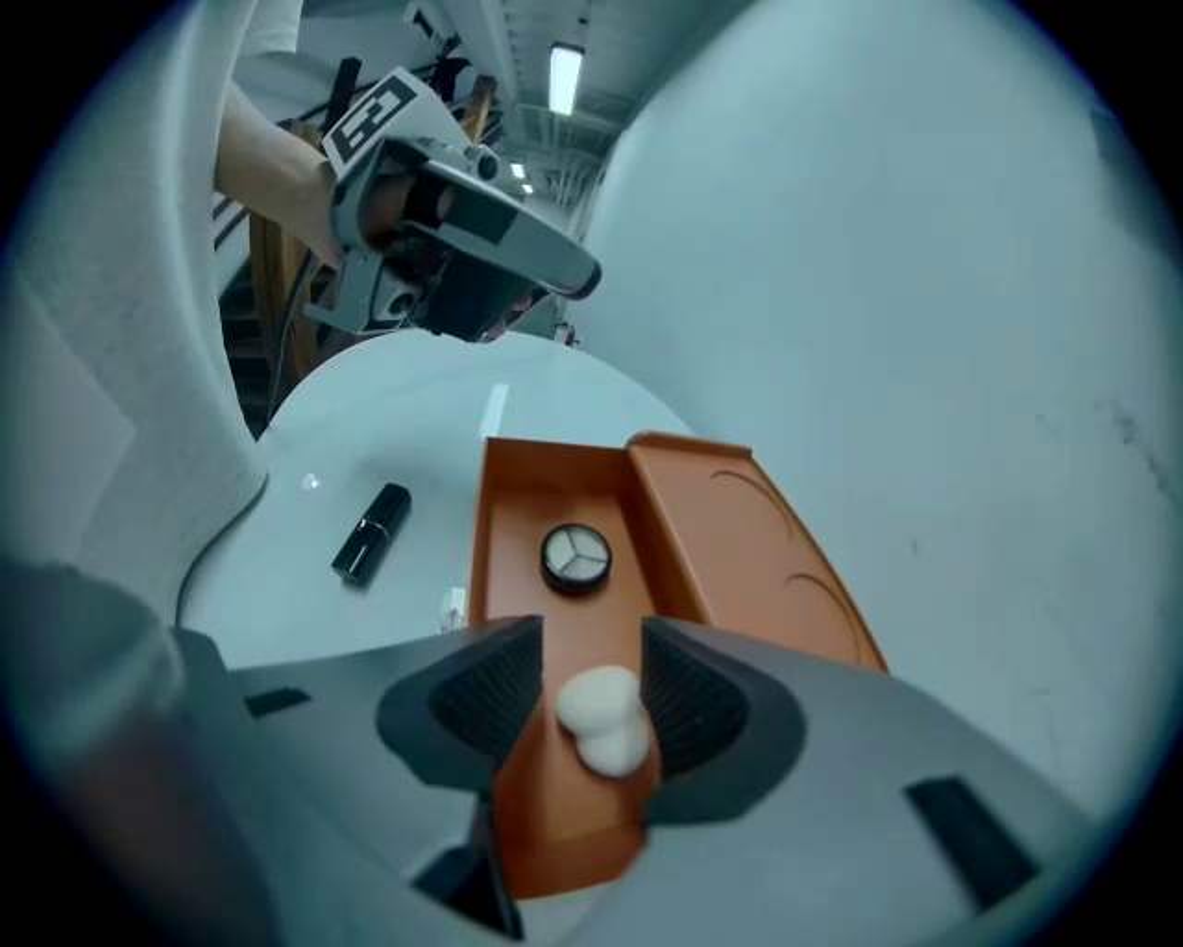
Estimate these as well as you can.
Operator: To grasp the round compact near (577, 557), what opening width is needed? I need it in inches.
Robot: 1.8in
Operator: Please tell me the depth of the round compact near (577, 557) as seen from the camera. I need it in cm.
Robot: 18.4cm
